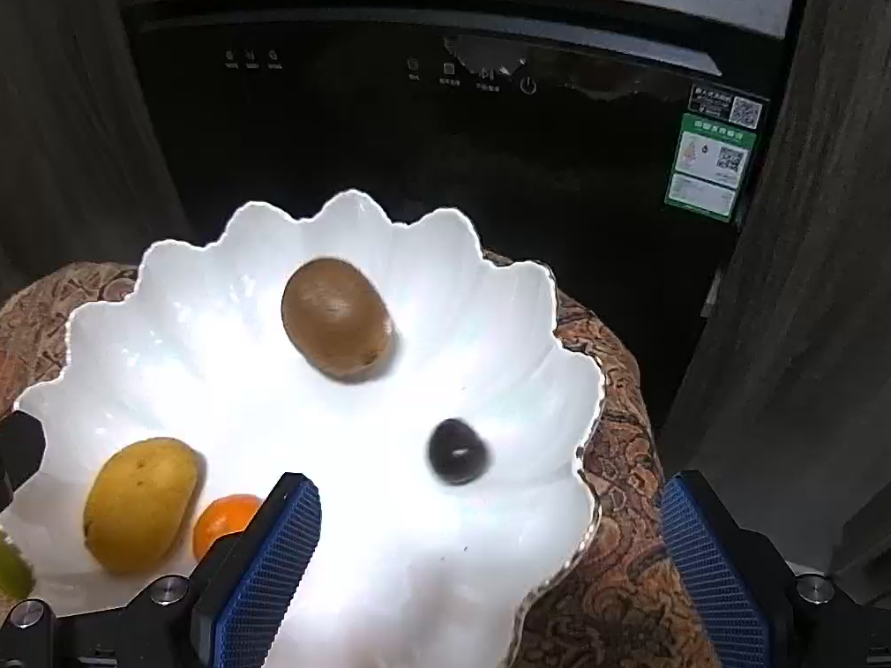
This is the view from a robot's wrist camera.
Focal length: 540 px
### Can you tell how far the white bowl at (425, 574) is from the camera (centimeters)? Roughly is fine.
approximately 22 cm

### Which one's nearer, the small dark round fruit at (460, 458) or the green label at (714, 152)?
the small dark round fruit

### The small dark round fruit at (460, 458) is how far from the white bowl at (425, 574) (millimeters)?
approximately 54 mm

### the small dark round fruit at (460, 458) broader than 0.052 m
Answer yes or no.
no

